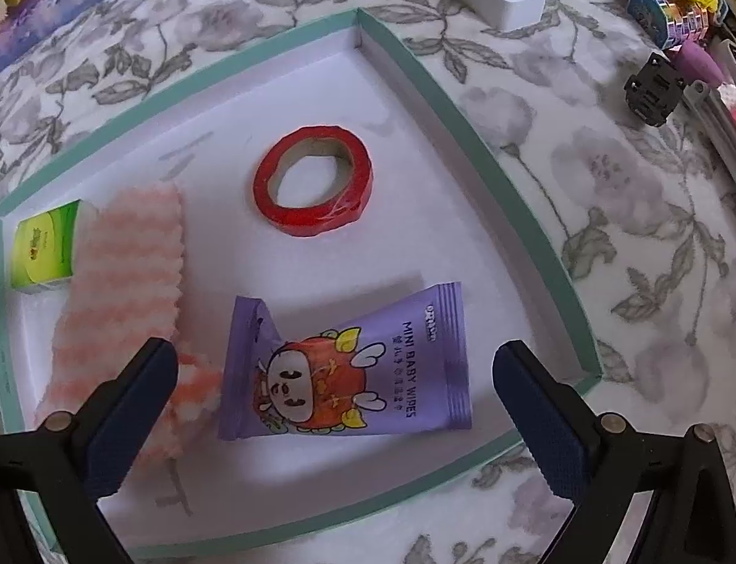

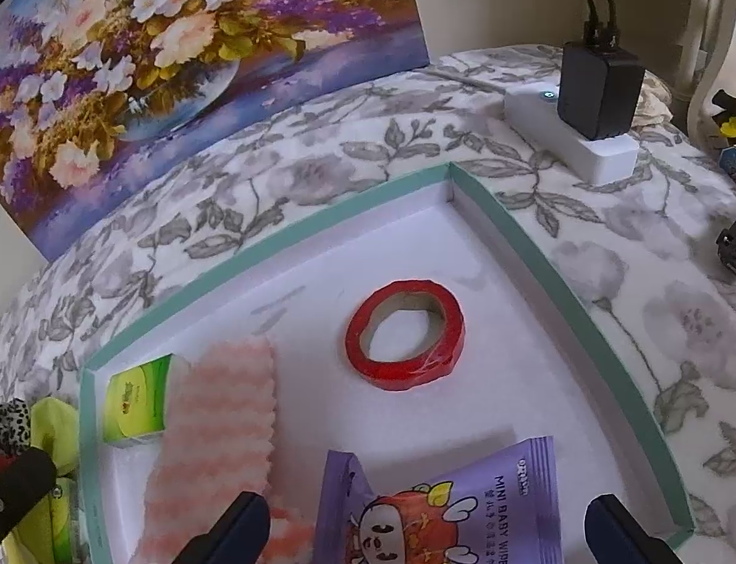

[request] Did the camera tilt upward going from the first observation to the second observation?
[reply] Yes.
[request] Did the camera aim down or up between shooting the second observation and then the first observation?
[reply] Down.
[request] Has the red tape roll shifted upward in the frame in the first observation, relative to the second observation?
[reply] Yes.
